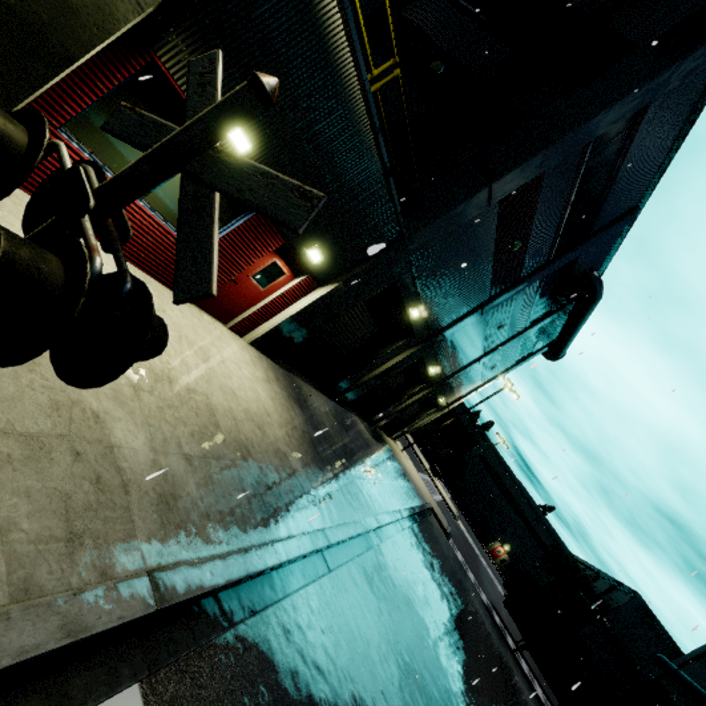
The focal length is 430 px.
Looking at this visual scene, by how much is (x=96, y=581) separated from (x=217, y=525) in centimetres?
198

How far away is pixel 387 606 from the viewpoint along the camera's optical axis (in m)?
10.3

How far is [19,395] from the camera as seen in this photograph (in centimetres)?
353

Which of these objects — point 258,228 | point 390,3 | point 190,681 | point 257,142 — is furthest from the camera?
point 390,3

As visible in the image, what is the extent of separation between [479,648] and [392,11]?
23862 mm

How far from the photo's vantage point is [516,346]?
1114 inches

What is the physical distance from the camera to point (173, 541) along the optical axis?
4330 millimetres

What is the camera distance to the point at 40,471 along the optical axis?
3.34 meters

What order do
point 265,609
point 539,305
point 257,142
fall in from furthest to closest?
point 539,305 → point 257,142 → point 265,609

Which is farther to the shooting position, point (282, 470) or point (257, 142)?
point (282, 470)

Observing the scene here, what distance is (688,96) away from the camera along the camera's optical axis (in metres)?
12.5

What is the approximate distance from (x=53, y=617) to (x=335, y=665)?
5.02 m

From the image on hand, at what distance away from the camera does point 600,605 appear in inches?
2885

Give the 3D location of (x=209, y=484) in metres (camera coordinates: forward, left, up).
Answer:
(5.56, 1.89, -1.71)

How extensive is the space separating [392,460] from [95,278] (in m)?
25.4

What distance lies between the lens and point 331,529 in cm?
885

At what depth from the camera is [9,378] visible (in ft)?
11.6

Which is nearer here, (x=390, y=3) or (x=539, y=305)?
(x=390, y=3)

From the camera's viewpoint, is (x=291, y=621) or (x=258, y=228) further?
(x=258, y=228)

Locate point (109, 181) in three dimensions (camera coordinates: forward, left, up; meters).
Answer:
(1.36, 0.82, 0.58)

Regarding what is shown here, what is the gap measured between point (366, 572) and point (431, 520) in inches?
766

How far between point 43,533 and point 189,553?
65.8 inches

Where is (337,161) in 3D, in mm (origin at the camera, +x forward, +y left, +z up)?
(7836, 313, 3617)
